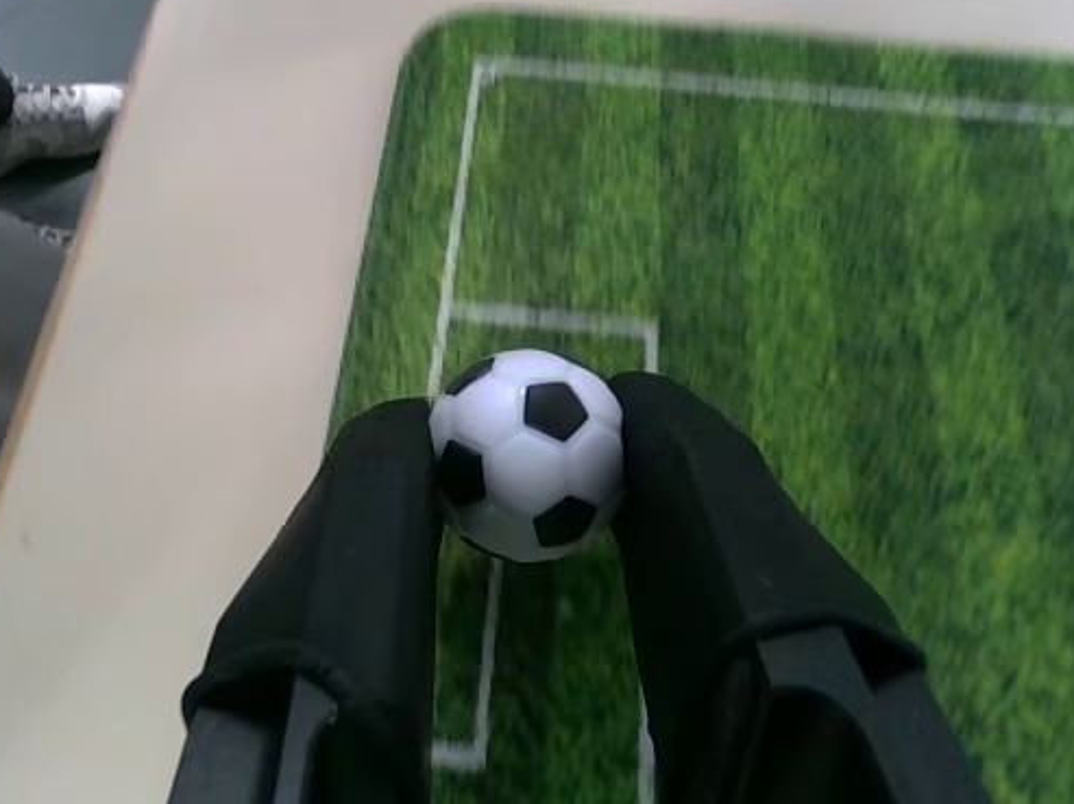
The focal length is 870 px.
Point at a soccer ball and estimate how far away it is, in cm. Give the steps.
Position in the image: (532, 449)
Edge pixels: (526, 349), (526, 563)
Span in the image = 563 - 349 = 214 px
Real span ≈ 2.2 cm
Depth = focal length × real span / span in the image = 870 × 2.2 / 214 = 8.9 cm
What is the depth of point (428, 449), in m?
0.085
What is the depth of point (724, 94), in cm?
14.4
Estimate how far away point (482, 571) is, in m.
0.107
